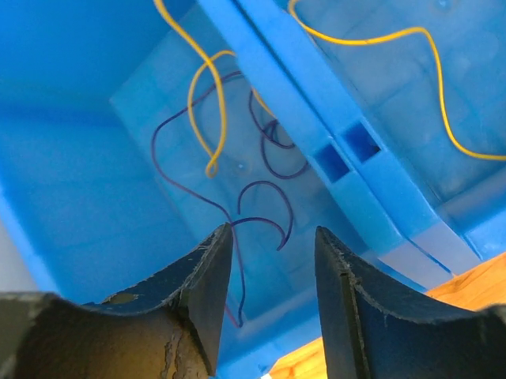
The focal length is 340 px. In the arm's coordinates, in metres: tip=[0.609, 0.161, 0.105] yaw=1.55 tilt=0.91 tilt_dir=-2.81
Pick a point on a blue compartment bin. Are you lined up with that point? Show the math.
Blue compartment bin: pixel (468, 205)
Spot straight below the gripper: (321, 213)
Error right in the image ~ 0.081 m
Error up in the image ~ 0.012 m
Image right, in the arm's axes = (cos(yaw), sin(yaw)) = (cos(1.55), sin(1.55)) = (0.021, 1.000)
Image up, in the arm's axes = (-sin(yaw), cos(yaw)) = (-1.000, 0.021)
Move = error right * image right + error up * image up = 0.081 * (0.021, 1.000) + 0.012 * (-1.000, 0.021) = (-0.010, 0.081) m
Goal = tip + move = (0.609, 0.161) + (-0.010, 0.081) = (0.599, 0.242) m
Distance to move = sqrt((-0.010)**2 + 0.081**2) = 0.082 m
Lined up (within 0.02 m)? 0.082 >= 0.02, so no
